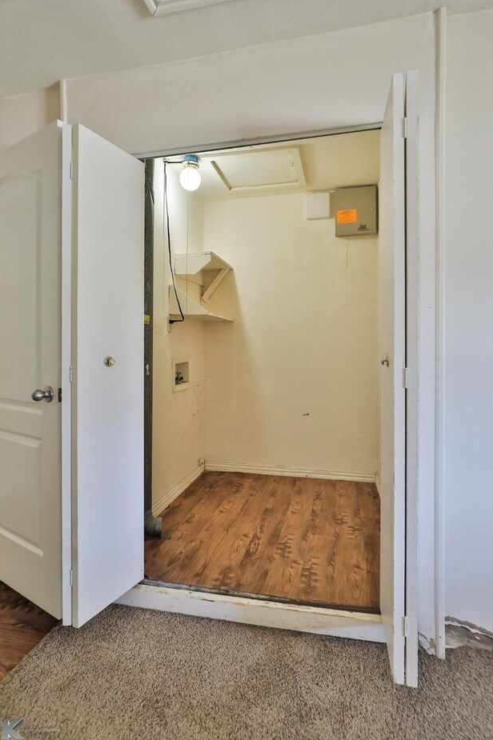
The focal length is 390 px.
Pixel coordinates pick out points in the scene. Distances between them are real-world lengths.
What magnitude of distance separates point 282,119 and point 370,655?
2.15 metres

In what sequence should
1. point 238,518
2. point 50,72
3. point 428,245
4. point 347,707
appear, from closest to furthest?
point 347,707
point 428,245
point 50,72
point 238,518

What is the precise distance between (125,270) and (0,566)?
148 cm

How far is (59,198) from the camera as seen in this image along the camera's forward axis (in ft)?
4.82

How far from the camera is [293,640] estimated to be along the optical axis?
1547mm

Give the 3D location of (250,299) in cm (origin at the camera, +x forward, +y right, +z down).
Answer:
(349, 4, -64)

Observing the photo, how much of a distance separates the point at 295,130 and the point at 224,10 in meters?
0.48

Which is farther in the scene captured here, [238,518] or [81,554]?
[238,518]

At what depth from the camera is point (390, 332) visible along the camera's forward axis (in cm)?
131

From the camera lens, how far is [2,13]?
1.48m

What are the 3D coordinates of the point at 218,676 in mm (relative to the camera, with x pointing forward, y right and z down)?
(1366, -96, 1073)

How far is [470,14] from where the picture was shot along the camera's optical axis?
4.68ft

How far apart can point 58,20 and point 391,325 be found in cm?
173

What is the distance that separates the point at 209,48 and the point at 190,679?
8.04 feet

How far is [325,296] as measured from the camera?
3.34 m

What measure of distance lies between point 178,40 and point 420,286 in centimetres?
141

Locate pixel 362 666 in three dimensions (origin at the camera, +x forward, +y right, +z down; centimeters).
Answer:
(141, 42, 107)

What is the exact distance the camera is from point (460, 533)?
149 cm

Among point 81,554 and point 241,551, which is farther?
point 241,551

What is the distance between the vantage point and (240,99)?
1649 mm

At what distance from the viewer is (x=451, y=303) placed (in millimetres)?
1469

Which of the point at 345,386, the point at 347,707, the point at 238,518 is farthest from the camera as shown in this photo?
the point at 345,386
